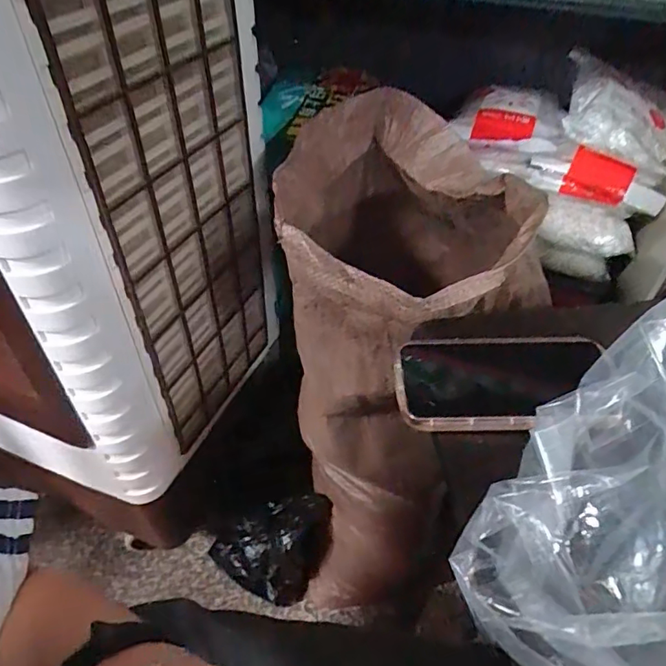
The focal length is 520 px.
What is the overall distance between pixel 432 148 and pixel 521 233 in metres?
0.266

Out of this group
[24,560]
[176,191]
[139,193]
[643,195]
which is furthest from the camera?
[643,195]

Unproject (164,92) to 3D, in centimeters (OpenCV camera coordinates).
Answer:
(-17.4, -24.7, 53.3)

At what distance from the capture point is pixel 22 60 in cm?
38.3

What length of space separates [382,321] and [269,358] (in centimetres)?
62.2

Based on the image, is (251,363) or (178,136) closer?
(178,136)

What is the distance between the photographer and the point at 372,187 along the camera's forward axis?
76.7 centimetres

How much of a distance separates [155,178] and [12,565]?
39.5 cm

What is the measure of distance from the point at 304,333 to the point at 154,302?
19.1 centimetres

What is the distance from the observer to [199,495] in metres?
1.157

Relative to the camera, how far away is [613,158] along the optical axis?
75.6 cm

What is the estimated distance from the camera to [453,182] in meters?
0.635

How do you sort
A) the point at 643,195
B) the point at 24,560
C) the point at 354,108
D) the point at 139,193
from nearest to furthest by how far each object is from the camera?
the point at 24,560 → the point at 139,193 → the point at 354,108 → the point at 643,195

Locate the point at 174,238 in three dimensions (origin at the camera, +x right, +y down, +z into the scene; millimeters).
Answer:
(-187, -112, 611)

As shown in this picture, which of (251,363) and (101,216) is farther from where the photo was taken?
(251,363)

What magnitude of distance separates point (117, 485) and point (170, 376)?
185mm

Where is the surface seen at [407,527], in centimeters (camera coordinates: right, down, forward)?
(11.1, 29.1, 77.2)

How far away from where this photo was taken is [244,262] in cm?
79.5

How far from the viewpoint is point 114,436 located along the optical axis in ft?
2.144

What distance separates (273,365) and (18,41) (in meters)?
0.760

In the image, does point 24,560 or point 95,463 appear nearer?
point 24,560

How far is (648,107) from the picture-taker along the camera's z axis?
77.1 centimetres

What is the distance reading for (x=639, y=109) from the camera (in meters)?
0.759
